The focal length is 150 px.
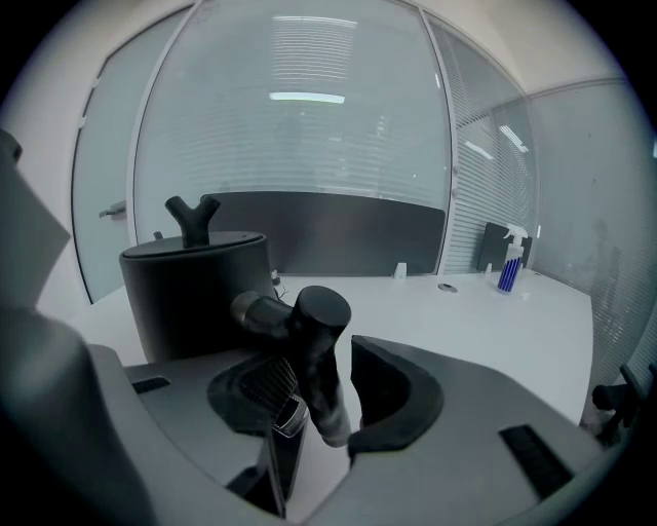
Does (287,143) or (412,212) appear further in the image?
(412,212)

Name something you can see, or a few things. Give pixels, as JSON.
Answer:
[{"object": "forked knob", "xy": [191, 218]}, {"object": "kettle", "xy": [195, 292]}]

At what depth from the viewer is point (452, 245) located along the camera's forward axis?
543mm

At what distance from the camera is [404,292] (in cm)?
42.4

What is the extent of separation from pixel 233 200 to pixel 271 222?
0.127m

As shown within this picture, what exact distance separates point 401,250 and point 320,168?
0.364 metres

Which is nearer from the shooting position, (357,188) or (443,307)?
(443,307)

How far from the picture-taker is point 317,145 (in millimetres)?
399

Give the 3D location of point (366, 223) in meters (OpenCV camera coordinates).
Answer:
(0.117, -0.112, 0.447)

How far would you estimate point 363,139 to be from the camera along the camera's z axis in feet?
1.330

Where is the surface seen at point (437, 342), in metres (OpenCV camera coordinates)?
(0.215, 0.159, 0.245)

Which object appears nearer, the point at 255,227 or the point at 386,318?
the point at 386,318

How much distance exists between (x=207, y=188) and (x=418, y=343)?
682 mm

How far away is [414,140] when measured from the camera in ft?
1.365

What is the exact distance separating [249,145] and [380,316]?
23.14 inches

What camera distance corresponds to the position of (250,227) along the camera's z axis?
0.410 m

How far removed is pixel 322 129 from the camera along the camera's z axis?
1.266ft

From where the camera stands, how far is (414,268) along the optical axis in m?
0.516
